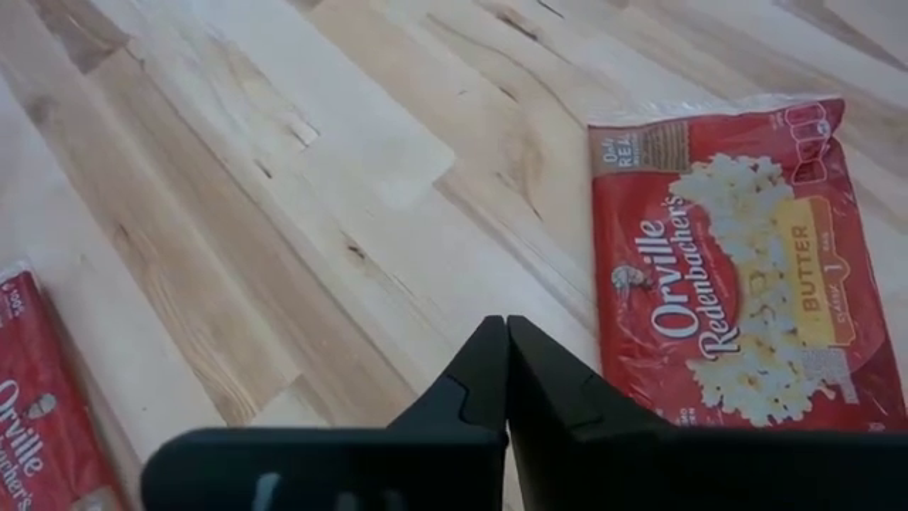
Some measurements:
Please tell me how far I should go up or down in the tool frame to center on the red popcorn bag seen at [54, 473].
11.0 centimeters down
How far does the red popcorn bag seen at [54, 473] sit to either side of the jaws?
19.5 centimeters left
Going 8.8 centimeters along the direction the fingers point: short of the red popcorn bag seen at [54, 473] still? Answer yes or no.
no
